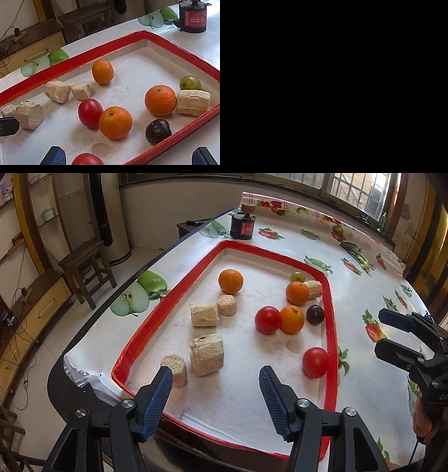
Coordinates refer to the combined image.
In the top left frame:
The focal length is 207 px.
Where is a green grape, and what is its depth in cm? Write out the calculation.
Location: (190, 82)
Endpoints: (179, 82), (201, 82)
Size in pixels = 201 - 179 = 22 px
Real size ≈ 2.7 cm
Distance = focal length × real size / size in pixels = 207 × 2.7 / 22 = 25.4 cm
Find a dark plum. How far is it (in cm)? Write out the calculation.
Location: (158, 131)
Endpoints: (146, 138), (169, 124)
Size in pixels = √((169 - 146)² + (138 - 124)²) = 27 px
Real size ≈ 2.7 cm
Distance = focal length × real size / size in pixels = 207 × 2.7 / 27 = 20.7 cm
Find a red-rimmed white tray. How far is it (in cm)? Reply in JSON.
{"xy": [200, 121], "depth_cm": 19.7}
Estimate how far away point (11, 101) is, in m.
0.29
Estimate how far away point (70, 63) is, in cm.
31.9
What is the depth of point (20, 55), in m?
1.59
